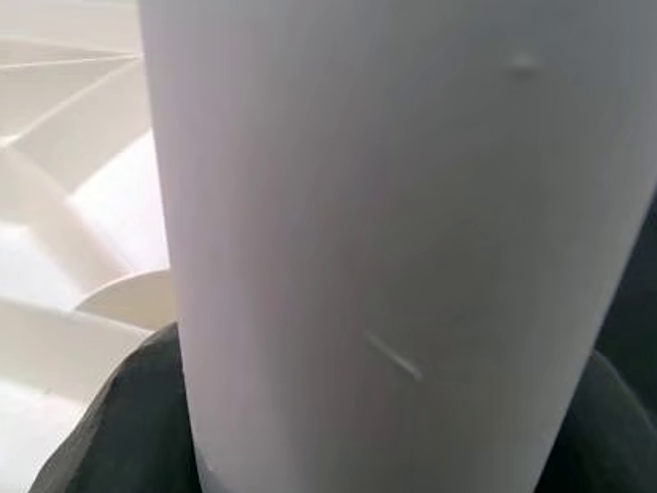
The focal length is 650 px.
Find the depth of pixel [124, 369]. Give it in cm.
6.8 centimetres
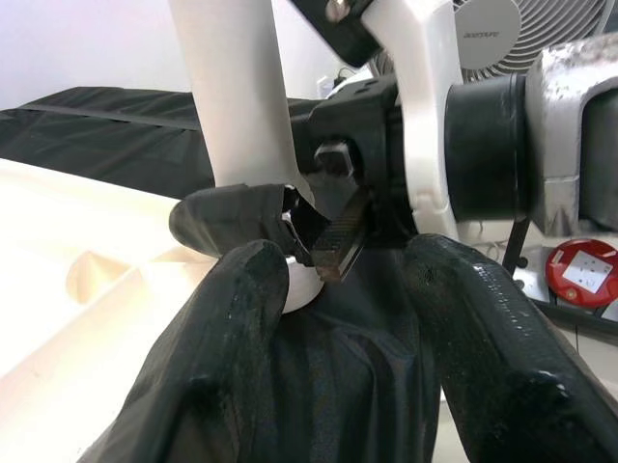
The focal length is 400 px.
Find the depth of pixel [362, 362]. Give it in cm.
17.6 centimetres
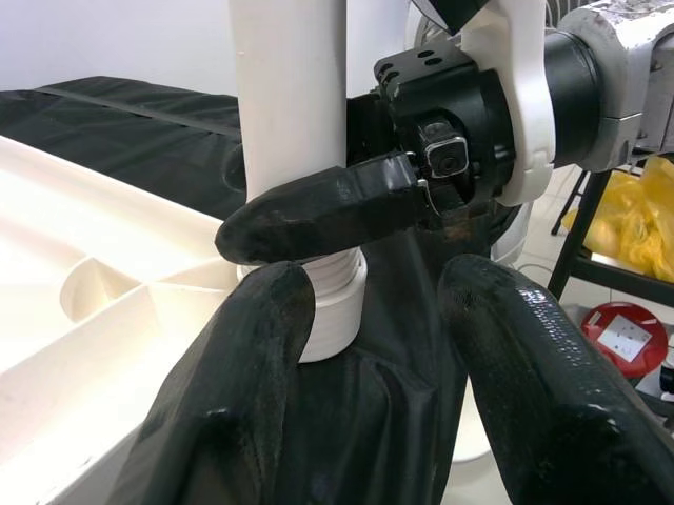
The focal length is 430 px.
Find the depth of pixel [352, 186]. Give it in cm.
12.3 centimetres
